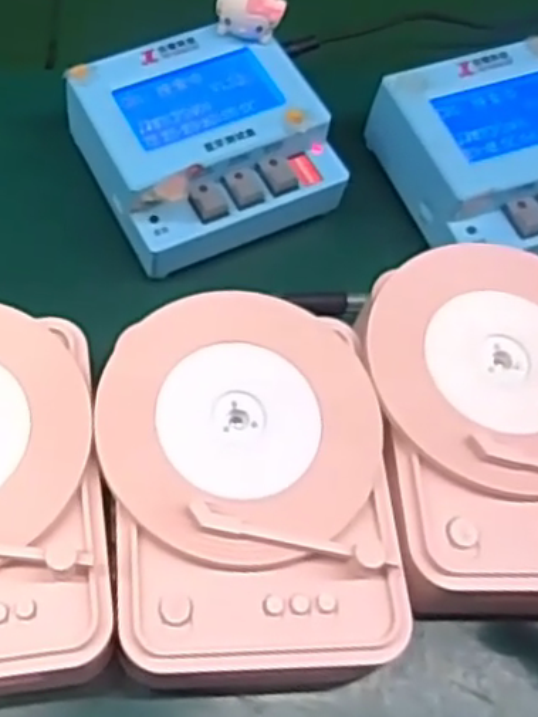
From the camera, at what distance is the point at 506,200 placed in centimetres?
40.0

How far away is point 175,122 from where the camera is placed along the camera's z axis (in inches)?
15.13

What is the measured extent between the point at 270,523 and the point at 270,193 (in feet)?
0.498

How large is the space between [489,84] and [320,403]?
0.189 m

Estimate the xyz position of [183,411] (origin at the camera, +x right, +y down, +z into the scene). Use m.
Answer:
(-0.031, 0.018, 0.320)

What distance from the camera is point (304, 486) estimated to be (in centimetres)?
31.6

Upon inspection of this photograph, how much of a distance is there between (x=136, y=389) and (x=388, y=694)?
0.141 m

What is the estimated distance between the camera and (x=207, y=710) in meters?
0.331

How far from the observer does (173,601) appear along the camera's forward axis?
29.6cm

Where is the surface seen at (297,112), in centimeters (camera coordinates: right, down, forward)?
(1.3, -11.1, 39.1)

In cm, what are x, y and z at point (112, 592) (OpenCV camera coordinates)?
(-5.3, 7.7, 29.7)

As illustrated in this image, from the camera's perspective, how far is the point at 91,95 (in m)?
0.380

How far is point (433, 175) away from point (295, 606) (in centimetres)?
19.8

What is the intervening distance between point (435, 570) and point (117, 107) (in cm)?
22.9

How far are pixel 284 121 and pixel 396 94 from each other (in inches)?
2.24

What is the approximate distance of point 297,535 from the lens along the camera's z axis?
0.306 meters

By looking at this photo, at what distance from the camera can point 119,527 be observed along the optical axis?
0.304 metres

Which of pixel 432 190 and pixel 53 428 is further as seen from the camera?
pixel 432 190

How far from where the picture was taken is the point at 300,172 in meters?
0.398
